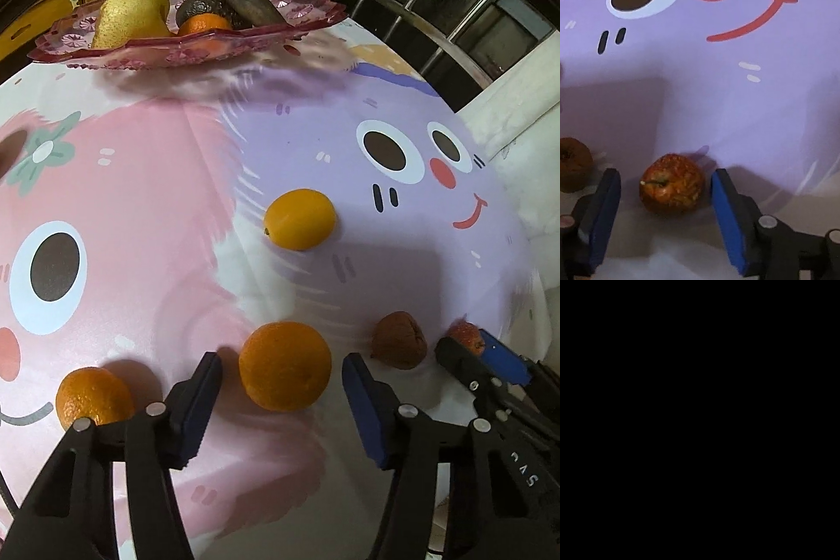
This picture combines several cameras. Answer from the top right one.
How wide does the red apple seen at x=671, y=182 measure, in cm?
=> 3.2 cm
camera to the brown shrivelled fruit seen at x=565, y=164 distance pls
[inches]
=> 4.9 in
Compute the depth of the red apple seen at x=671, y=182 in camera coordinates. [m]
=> 0.109 m
